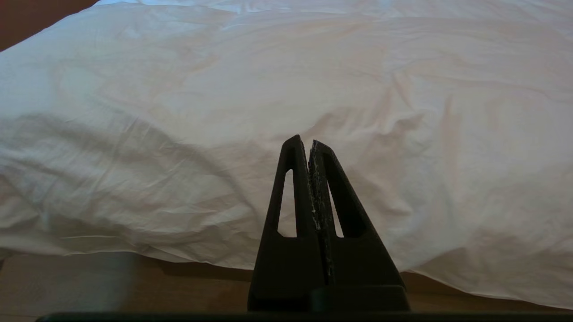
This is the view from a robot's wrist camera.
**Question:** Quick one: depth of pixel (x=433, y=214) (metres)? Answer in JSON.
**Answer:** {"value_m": 0.353}

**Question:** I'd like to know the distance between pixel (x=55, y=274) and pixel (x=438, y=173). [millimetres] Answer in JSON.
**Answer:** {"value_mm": 1005}

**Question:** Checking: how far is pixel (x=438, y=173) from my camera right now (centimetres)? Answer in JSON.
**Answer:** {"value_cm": 35.1}

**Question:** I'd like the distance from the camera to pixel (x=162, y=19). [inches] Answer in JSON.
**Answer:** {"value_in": 22.4}

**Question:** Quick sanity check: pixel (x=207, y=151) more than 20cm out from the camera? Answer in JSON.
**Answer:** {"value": true}

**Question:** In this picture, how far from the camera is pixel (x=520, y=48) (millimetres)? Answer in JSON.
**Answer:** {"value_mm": 461}

